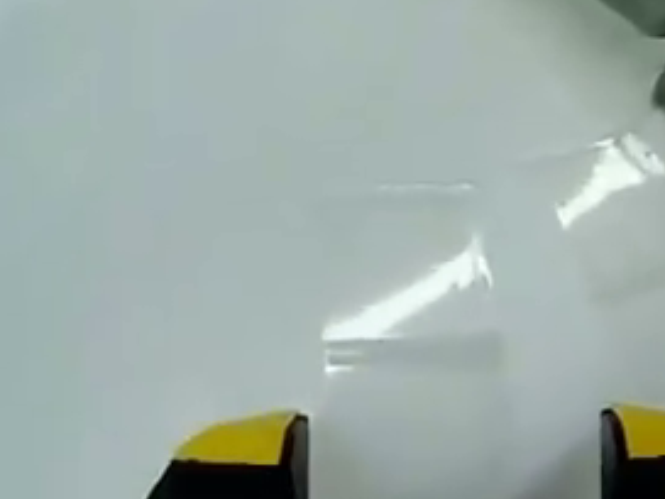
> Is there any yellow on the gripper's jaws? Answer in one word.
Yes
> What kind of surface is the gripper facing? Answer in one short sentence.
It is facing a plain, pale grey-white surface.
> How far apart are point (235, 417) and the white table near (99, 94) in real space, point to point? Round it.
A string stretched from point (235, 417) to the white table near (99, 94) would measure 15 cm.
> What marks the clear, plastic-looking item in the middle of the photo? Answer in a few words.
A bright white diagonal glare
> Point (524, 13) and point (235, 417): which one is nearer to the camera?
The nearer to the camera, of point (524, 13) and point (235, 417), is point (235, 417).
